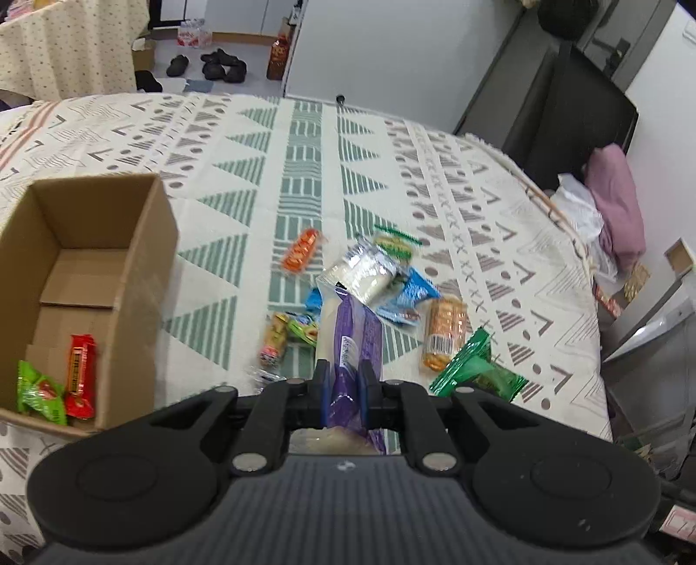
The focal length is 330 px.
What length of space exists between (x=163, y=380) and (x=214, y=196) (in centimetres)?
22.7

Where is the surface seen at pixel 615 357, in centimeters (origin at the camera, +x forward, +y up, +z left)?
(54.7, -16.0, -63.2)

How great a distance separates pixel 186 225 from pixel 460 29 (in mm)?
1544

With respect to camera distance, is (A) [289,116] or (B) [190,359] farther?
(A) [289,116]

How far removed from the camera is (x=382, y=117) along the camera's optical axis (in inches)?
23.09

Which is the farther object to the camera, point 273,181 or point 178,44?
point 178,44

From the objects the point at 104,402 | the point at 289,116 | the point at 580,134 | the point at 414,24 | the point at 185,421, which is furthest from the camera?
the point at 414,24

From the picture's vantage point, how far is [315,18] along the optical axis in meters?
1.078

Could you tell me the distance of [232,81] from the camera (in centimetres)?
145.2

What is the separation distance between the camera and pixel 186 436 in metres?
0.063

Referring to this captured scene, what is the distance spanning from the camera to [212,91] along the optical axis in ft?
4.458

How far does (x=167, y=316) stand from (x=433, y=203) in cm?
38.6

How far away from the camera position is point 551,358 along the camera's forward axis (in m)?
0.348

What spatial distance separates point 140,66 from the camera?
4.170ft

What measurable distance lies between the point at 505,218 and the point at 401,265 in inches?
11.35

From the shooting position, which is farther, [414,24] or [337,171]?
[414,24]

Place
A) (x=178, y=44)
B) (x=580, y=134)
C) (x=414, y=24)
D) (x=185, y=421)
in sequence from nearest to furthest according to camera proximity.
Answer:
(x=185, y=421), (x=580, y=134), (x=414, y=24), (x=178, y=44)

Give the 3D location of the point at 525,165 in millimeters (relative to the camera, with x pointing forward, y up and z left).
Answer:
(613, 281, -409)

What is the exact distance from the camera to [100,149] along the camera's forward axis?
36.3 cm

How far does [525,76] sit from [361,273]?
4.510ft

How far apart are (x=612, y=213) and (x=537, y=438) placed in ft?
2.632

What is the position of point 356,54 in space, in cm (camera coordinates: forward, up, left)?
(123.5, 110.9, -5.5)

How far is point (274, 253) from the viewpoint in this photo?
33.2cm
